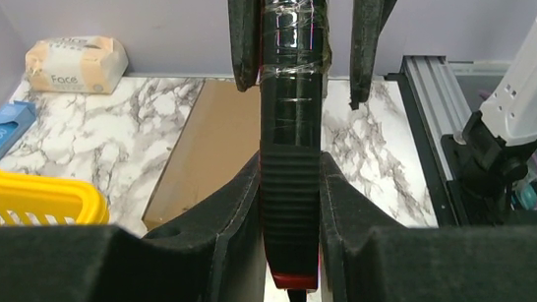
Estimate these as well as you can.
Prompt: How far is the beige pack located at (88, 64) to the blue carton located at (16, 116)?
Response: 13.3 centimetres

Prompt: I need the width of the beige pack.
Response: 9.6 centimetres

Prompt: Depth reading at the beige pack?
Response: 65.0 centimetres

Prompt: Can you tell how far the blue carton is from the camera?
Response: 60.5 centimetres

